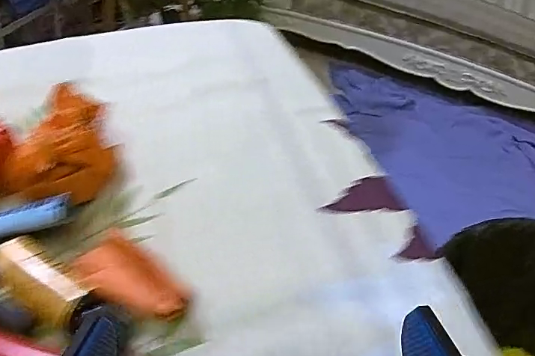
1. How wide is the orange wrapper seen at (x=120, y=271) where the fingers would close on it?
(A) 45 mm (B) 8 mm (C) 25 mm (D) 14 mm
C
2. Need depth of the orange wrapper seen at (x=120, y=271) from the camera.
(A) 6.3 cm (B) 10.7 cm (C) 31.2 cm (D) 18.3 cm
D
